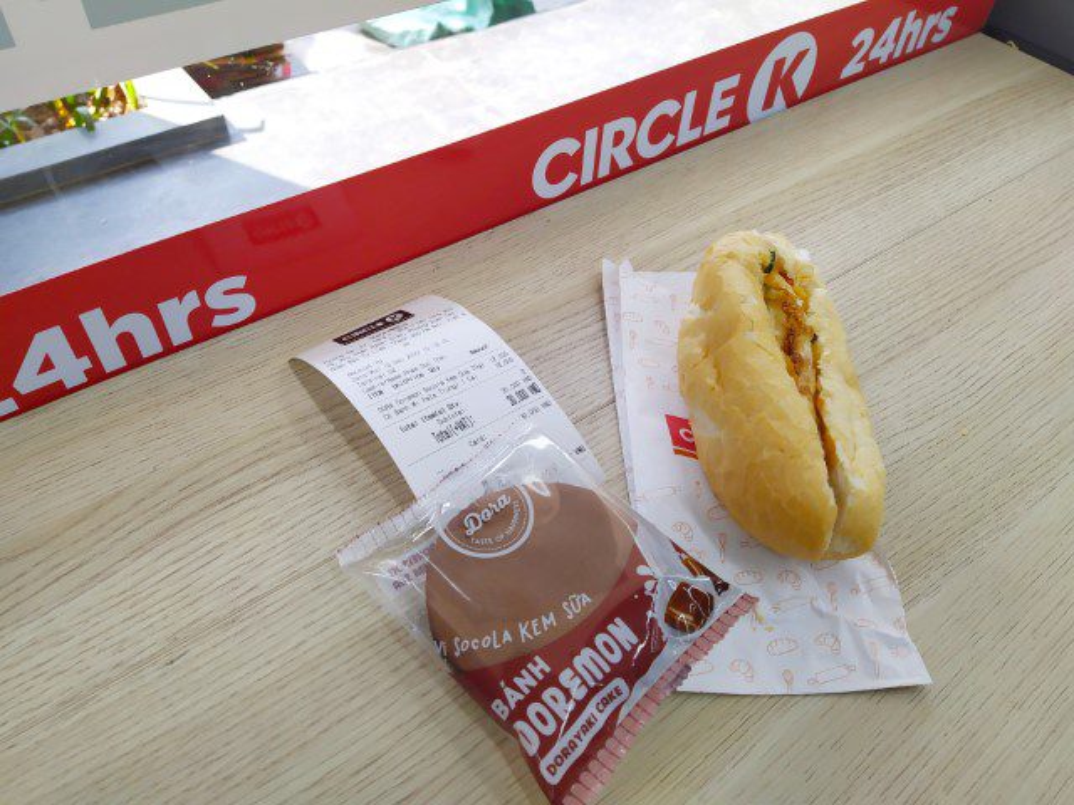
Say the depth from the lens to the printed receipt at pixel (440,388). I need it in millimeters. Around 533 mm
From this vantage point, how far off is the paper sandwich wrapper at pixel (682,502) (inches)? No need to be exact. Around 21 in
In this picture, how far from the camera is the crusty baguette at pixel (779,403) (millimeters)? Around 508 mm
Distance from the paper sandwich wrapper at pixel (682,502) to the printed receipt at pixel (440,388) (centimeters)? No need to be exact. Around 12 cm
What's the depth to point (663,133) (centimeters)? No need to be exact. Around 70 cm
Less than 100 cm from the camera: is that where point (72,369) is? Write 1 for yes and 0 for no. 1
